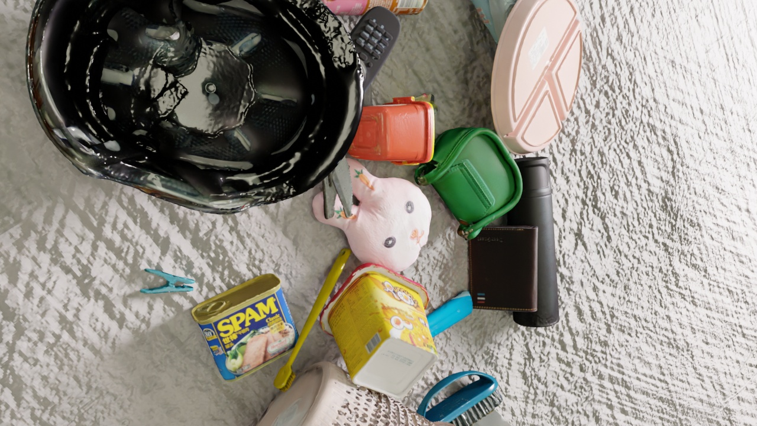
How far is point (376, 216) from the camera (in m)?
0.655
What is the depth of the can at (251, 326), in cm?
61.9
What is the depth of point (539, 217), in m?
0.767
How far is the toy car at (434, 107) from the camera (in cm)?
70.1
